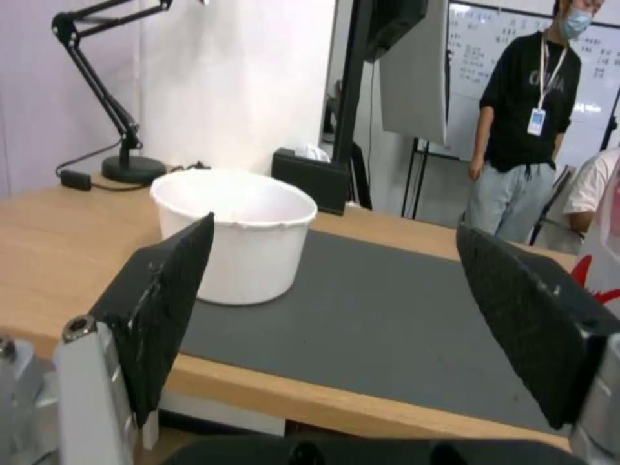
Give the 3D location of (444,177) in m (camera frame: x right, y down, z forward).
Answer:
(1.312, -0.400, 3.052)

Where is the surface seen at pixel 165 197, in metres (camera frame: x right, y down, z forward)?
(-0.202, -0.036, 0.437)

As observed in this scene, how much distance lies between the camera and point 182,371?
30.6cm

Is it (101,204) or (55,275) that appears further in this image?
(101,204)

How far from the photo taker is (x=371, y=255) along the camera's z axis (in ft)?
2.015

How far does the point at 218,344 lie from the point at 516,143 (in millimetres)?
2196

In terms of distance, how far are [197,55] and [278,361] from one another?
766 millimetres

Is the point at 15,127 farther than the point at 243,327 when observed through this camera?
Yes

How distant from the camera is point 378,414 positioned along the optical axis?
29.9cm

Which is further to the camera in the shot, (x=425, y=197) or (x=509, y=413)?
(x=425, y=197)

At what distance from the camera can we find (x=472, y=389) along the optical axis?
0.346 meters

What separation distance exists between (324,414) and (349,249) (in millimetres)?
341

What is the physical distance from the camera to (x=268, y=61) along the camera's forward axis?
0.862 metres

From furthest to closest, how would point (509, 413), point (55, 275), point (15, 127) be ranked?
point (15, 127)
point (55, 275)
point (509, 413)

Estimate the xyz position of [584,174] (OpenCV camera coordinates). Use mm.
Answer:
(1665, -260, 1891)

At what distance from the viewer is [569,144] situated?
2.846 m

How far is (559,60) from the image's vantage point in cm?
188.1

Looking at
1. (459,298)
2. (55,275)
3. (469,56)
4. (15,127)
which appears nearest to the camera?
(55,275)

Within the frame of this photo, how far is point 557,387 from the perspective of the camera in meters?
0.078

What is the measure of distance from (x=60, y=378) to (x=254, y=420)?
120.9 cm

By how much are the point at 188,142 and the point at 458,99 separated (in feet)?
8.643

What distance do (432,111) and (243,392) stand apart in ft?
6.033

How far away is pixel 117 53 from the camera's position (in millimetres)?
848
